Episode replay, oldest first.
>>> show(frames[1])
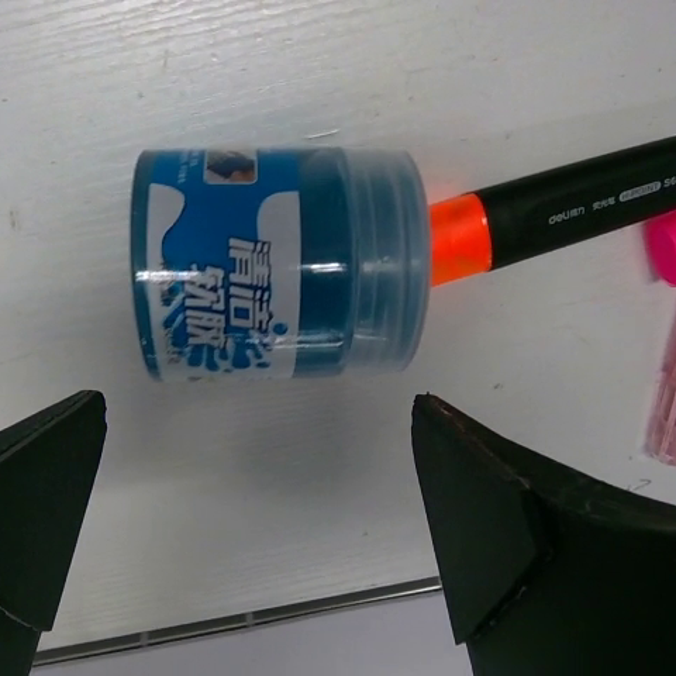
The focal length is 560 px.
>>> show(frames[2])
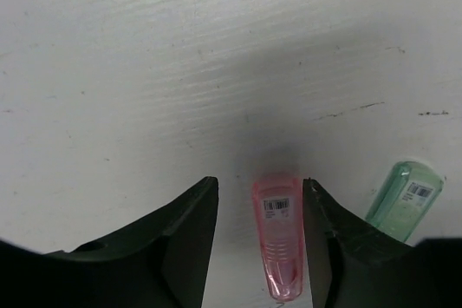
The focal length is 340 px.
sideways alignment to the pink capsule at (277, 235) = 9 millimeters right
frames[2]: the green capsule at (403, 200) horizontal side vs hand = Right
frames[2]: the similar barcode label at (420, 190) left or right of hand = Right
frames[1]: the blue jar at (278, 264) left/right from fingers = 6 millimeters right
